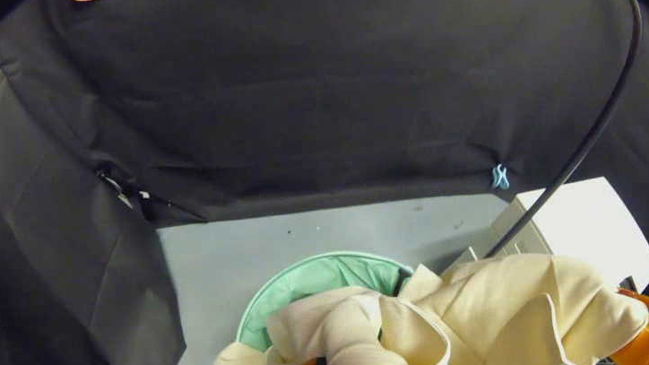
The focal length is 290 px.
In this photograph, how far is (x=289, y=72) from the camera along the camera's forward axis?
73.8 cm

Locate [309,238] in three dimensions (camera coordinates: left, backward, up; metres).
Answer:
(0.060, -1.121, -0.250)

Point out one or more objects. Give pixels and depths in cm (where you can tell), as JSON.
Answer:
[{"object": "pale grey floor", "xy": [313, 238], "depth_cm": 112.1}, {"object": "round green fabric hamper", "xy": [313, 282], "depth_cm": 54.6}, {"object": "cream cloth garment", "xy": [474, 332]}]

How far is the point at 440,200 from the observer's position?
4.204 feet

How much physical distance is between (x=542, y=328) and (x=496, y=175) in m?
1.354

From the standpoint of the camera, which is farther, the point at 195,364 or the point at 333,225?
the point at 333,225

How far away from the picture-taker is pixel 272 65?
2.343 feet

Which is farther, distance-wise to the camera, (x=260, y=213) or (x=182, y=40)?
(x=260, y=213)

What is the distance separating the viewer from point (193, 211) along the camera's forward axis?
108.2cm

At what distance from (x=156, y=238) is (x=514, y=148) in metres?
1.582

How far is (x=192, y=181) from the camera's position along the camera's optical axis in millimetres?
972

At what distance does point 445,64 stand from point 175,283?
130.3cm

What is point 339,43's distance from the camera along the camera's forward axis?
688 mm

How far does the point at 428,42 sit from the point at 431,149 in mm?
484

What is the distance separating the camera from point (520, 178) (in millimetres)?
1277

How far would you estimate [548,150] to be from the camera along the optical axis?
1.119 m

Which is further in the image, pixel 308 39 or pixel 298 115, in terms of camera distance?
pixel 298 115

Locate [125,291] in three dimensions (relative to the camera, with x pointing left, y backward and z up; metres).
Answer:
(0.671, -0.714, -0.364)
